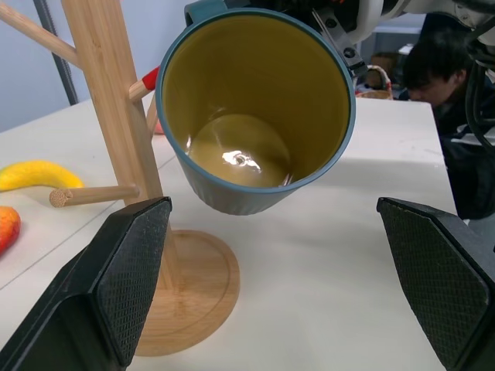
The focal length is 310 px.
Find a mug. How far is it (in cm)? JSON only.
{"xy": [255, 108], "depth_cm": 18.4}
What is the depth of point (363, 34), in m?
0.191
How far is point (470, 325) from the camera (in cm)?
6.1
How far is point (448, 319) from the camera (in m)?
0.067
